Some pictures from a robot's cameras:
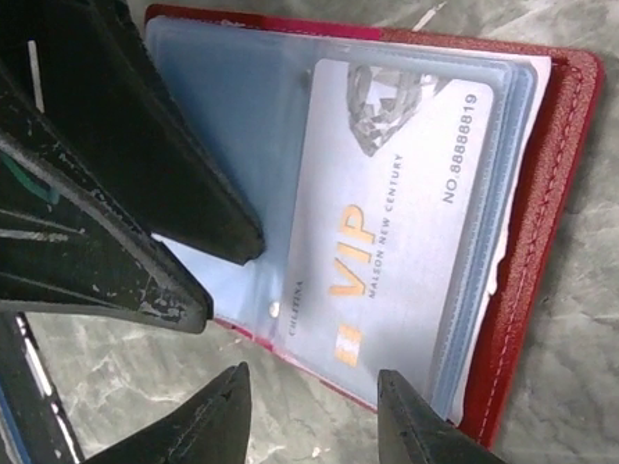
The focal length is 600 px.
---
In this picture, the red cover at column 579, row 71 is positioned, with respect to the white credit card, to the right.
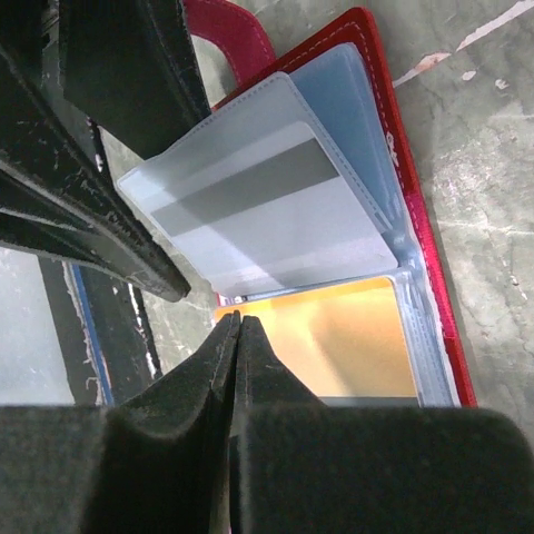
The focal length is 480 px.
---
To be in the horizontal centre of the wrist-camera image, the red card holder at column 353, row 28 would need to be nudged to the left.
